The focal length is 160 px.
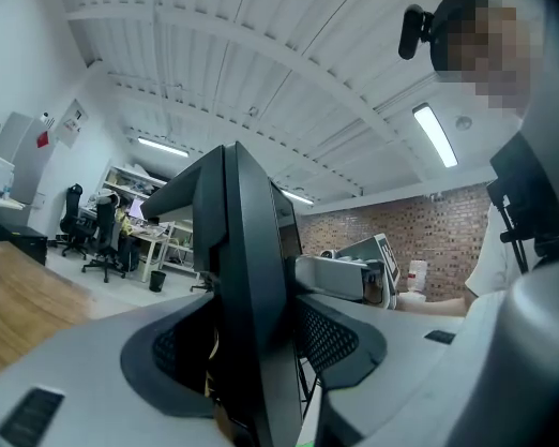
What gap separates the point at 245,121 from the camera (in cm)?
222.0

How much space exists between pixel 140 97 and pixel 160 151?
1.83 meters

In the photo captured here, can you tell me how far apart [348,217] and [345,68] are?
3105mm

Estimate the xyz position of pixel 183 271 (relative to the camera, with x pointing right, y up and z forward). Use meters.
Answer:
(-2.093, -1.122, 3.181)

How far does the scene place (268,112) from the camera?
77.19 inches

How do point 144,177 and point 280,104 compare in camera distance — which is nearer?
point 280,104

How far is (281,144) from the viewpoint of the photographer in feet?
8.77

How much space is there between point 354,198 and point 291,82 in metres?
3.01

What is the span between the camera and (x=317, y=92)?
5.038 feet

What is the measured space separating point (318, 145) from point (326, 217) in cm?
234.4

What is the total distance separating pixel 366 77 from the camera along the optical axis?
3.947 ft

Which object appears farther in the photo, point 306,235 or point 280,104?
point 306,235

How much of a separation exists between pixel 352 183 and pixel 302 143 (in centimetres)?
167.3

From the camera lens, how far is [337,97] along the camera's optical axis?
4.504 feet

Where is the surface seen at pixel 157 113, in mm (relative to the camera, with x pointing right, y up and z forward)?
(-2195, 2011, 2058)

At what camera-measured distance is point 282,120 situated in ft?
6.87

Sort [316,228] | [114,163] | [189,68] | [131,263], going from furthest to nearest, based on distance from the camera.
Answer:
[316,228] > [114,163] > [131,263] > [189,68]

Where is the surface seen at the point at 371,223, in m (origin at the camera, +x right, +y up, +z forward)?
(1.896, -0.026, 3.193)

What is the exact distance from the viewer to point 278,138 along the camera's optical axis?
2534 millimetres

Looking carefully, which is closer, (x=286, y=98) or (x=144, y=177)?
(x=286, y=98)

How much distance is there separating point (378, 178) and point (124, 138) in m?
5.82

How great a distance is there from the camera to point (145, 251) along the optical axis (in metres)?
2.51

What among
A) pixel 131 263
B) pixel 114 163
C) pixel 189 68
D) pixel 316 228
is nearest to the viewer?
pixel 189 68
